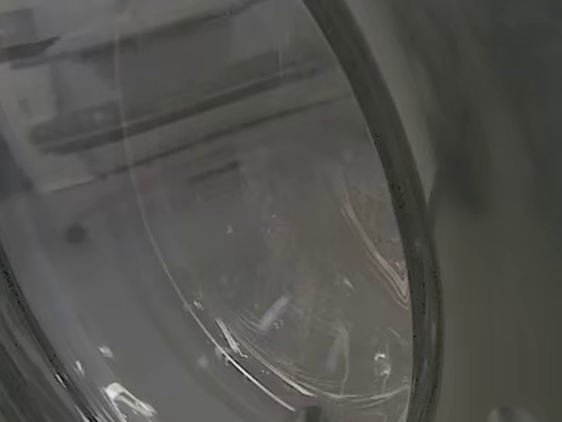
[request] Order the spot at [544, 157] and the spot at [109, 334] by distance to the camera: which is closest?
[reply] spot at [544, 157]
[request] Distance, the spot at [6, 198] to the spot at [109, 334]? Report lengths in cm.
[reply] 9.7
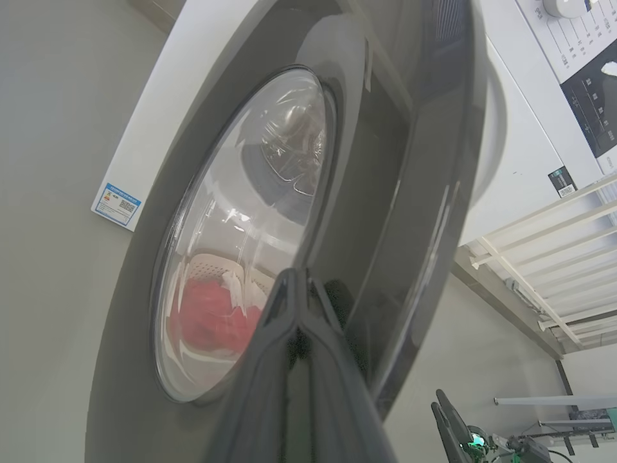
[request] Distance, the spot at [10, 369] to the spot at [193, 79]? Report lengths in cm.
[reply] 57.4
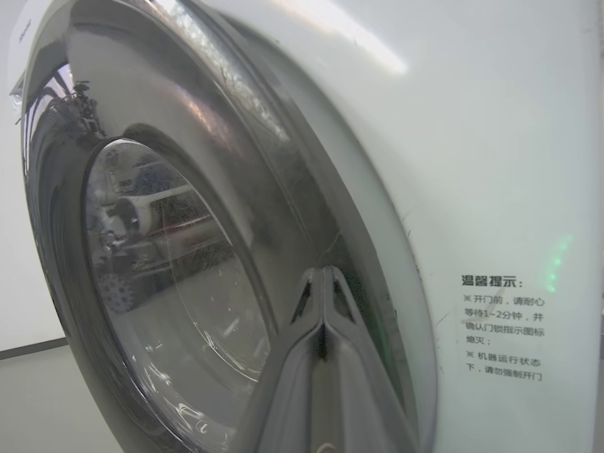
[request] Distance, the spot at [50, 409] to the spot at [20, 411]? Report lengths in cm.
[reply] 12.4
